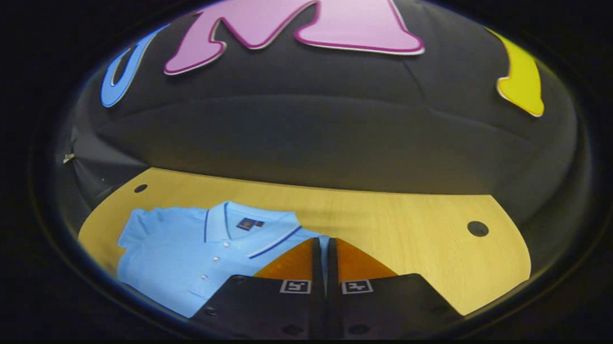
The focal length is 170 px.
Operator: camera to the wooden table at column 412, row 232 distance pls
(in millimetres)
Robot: Somewhere near 250 mm.
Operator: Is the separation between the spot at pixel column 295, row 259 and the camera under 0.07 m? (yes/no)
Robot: No
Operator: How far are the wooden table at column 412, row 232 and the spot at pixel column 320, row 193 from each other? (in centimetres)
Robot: About 21.9 cm apart.
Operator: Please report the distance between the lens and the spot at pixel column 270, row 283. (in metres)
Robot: The depth is 0.065 m.
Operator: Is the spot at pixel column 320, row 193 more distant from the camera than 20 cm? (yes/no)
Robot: Yes
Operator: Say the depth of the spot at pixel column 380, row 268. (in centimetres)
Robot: 7.9 cm.
